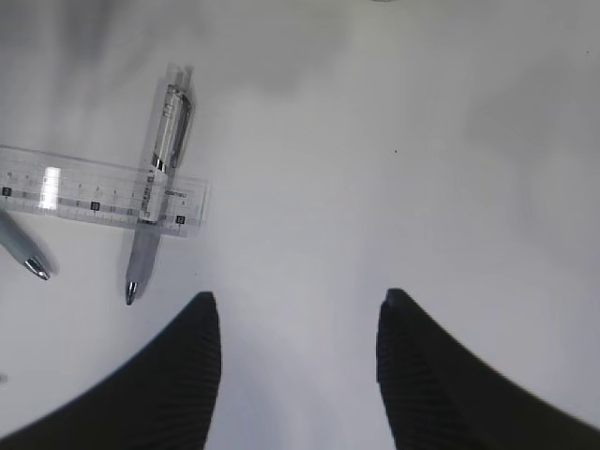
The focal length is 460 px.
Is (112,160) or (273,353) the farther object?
(273,353)

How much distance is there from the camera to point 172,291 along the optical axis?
0.301m

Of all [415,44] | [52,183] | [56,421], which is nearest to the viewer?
[56,421]

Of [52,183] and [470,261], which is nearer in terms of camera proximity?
[52,183]

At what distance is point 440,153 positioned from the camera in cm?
31.0

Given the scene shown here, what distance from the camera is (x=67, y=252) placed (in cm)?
29.1

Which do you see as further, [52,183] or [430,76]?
[430,76]

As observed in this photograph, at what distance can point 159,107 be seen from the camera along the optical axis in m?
0.287

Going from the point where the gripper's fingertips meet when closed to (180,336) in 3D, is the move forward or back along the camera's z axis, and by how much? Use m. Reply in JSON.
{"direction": "back", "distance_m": 0.029}

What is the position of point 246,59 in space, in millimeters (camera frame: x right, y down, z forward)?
(-35, -93, 291)

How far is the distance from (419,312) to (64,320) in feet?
0.873

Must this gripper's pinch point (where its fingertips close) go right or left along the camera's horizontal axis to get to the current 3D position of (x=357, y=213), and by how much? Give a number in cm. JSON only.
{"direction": "right", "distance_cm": 3.8}

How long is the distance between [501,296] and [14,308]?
1.056ft

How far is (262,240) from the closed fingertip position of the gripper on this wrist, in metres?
0.185

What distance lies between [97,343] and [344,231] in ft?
0.577

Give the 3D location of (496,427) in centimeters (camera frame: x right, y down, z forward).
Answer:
(2.7, 3.0, 6.4)

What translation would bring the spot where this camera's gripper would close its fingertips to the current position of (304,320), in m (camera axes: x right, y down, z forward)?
(0.003, 0.051, 0.191)

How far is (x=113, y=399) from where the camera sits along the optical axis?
0.236 feet

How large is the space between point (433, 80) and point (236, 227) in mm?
162

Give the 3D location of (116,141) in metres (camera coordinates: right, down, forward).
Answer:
(-0.115, -0.041, 0.287)

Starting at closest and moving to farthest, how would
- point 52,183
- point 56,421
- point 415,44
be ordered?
1. point 56,421
2. point 52,183
3. point 415,44

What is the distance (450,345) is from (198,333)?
0.050m

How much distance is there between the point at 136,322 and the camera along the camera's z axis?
30.1 centimetres

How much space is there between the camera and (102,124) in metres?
0.285

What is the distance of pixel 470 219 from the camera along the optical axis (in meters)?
0.317

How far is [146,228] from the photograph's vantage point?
0.285 m

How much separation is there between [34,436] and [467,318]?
307 millimetres
